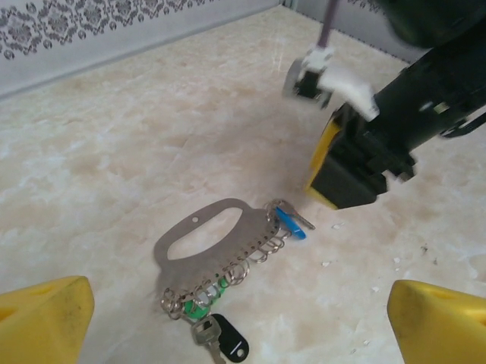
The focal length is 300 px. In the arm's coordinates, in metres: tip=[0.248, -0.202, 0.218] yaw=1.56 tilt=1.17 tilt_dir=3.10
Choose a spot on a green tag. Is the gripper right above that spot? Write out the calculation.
Green tag: pixel (199, 305)
Where the gripper would land: below the picture
Gap right in the picture ≈ -0.025 m
Gap up in the picture ≈ 0.064 m
Picture right, in the arm's axes = (cos(yaw), sin(yaw)) = (cos(1.56), sin(1.56)) = (0.011, 1.000)
Picture up, in the arm's axes = (-sin(yaw), cos(yaw)) = (-1.000, 0.011)
Move = gap right * picture right + gap up * picture up = -0.025 * (0.011, 1.000) + 0.064 * (-1.000, 0.011) = (-0.064, -0.024) m
Goal = tip + move = (0.248, -0.202) + (-0.064, -0.024) = (0.184, -0.226) m
Distance to move = sqrt((-0.064)^2 + (-0.024)^2) = 0.068 m
Lined up (within 0.02 m)? 0.068 >= 0.02, so no
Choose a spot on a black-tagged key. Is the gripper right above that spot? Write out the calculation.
Black-tagged key: pixel (228, 340)
Where the gripper would land: below the picture
Gap right in the picture ≈ 0.004 m
Gap up in the picture ≈ 0.033 m
Picture right, in the arm's axes = (cos(yaw), sin(yaw)) = (cos(1.56), sin(1.56)) = (0.011, 1.000)
Picture up, in the arm's axes = (-sin(yaw), cos(yaw)) = (-1.000, 0.011)
Move = gap right * picture right + gap up * picture up = 0.004 * (0.011, 1.000) + 0.033 * (-1.000, 0.011) = (-0.033, 0.004) m
Goal = tip + move = (0.248, -0.202) + (-0.033, 0.004) = (0.215, -0.198) m
Distance to move = sqrt((-0.033)^2 + 0.004^2) = 0.033 m
Lined up (within 0.02 m)? 0.033 >= 0.02, so no
